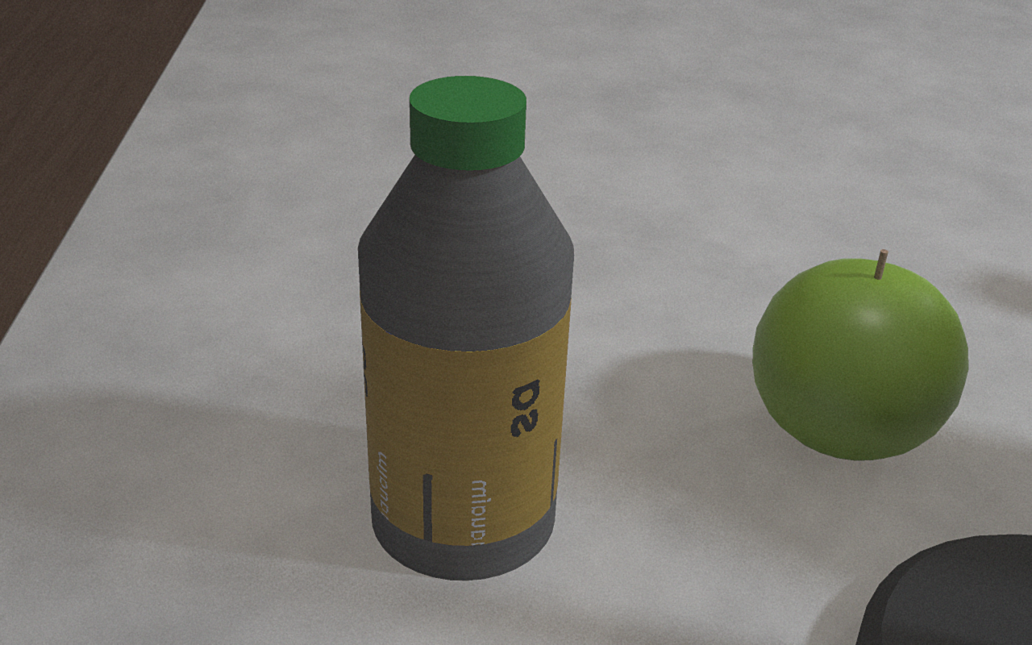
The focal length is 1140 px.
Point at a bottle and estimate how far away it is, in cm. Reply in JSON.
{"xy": [464, 340], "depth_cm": 29.7}
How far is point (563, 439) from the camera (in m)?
0.404
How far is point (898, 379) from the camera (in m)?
0.359
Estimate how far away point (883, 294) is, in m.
0.369
